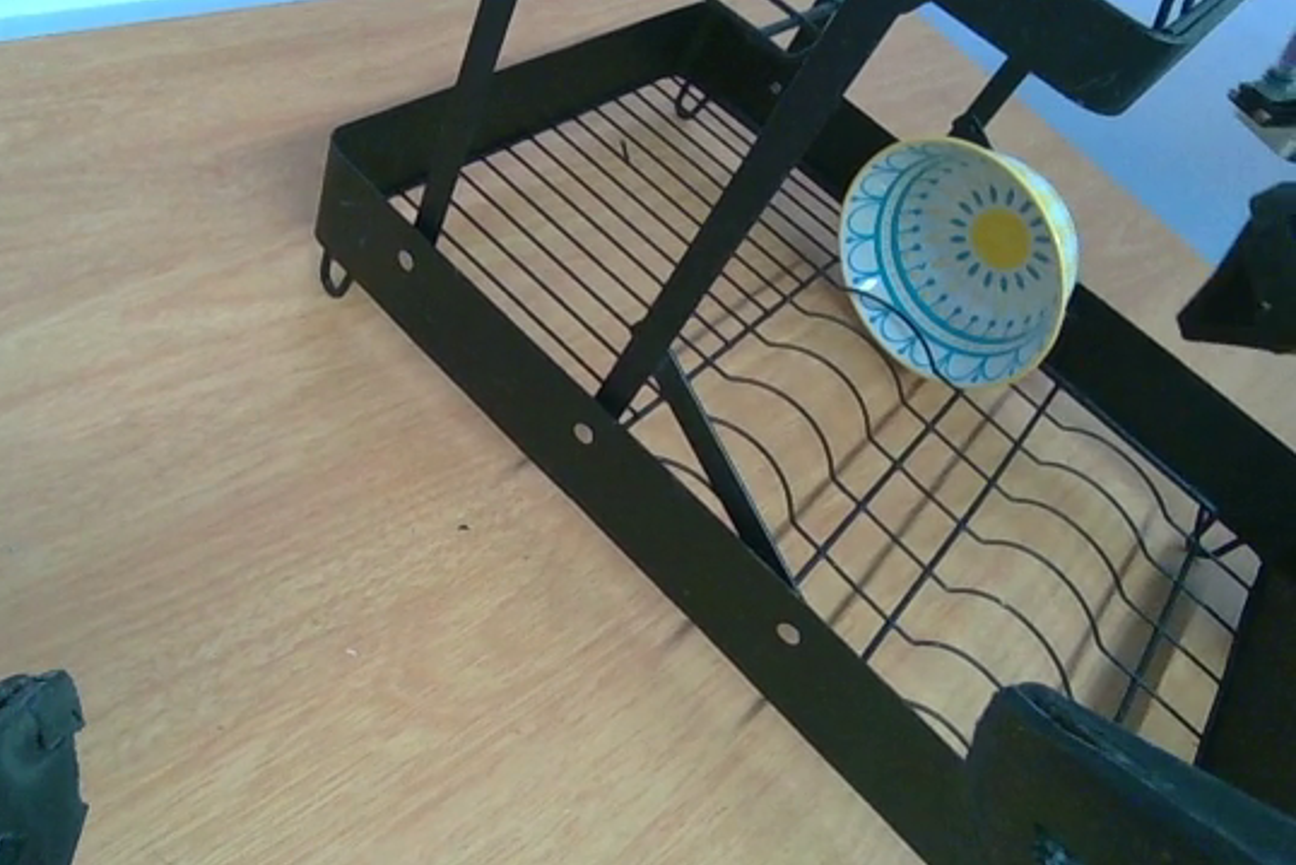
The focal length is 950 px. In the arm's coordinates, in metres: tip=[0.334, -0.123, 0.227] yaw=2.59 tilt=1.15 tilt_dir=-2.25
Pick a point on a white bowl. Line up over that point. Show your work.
White bowl: pixel (962, 249)
Where the gripper would land: below the picture
Gap right in the picture ≈ 0.264 m
Gap up in the picture ≈ 0.316 m
Picture right, in the arm's axes = (cos(yaw), sin(yaw)) = (cos(2.59), sin(2.59)) = (-0.852, 0.524)
Picture up, in the arm's axes = (-sin(yaw), cos(yaw)) = (-0.524, -0.852)
Move = gap right * picture right + gap up * picture up = 0.264 * (-0.852, 0.524) + 0.316 * (-0.524, -0.852) = (-0.391, -0.131) m
Target = tip + move = (0.334, -0.123) + (-0.391, -0.131) = (-0.057, -0.254) m
Length of the move = sqrt((-0.391)^2 + (-0.131)^2) = 0.412 m
Lined up to begin with (within 0.02 m)? 0.412 >= 0.02, so no
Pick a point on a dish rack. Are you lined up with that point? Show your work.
Dish rack: pixel (591, 225)
Where the gripper would land: below the picture
Gap right in the picture ≈ 0.094 m
Gap up in the picture ≈ 0.342 m
Picture right, in the arm's axes = (cos(yaw), sin(yaw)) = (cos(2.59), sin(2.59)) = (-0.852, 0.524)
Picture up, in the arm's axes = (-sin(yaw), cos(yaw)) = (-0.524, -0.852)
Move = gap right * picture right + gap up * picture up = 0.094 * (-0.852, 0.524) + 0.342 * (-0.524, -0.852) = (-0.259, -0.242) m
Target = tip + move = (0.334, -0.123) + (-0.259, -0.242) = (0.075, -0.365) m
Length of the move = sqrt((-0.259)^2 + (-0.242)^2) = 0.354 m
Lined up (within 0.02 m)? 0.354 >= 0.02, so no
